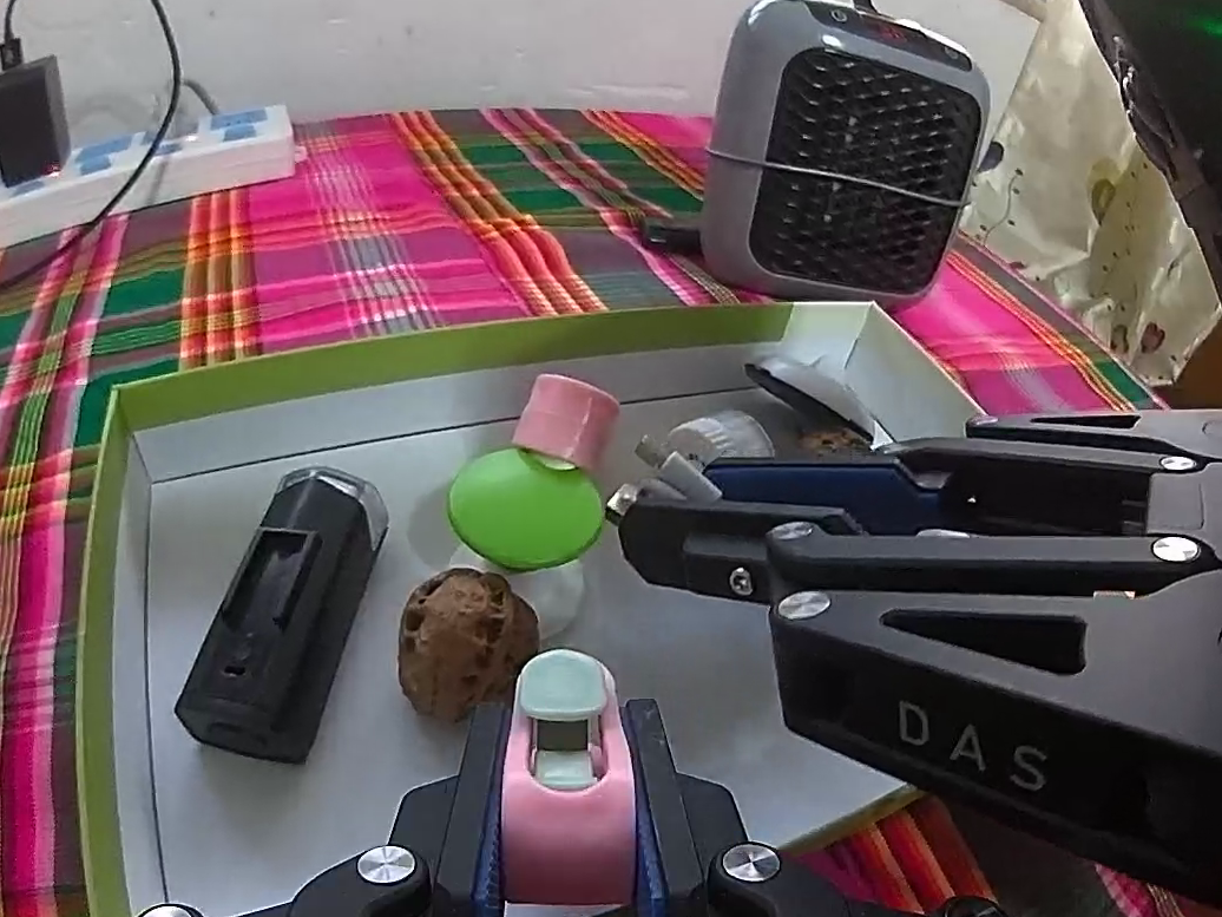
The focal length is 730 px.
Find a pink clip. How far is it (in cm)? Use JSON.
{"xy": [566, 830], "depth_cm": 9.2}
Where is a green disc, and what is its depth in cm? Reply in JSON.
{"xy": [520, 510], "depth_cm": 15.0}
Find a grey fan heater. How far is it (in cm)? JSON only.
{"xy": [848, 116], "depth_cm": 22.7}
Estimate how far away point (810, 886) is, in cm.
7.2
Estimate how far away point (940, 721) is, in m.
0.07
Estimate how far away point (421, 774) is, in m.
0.14
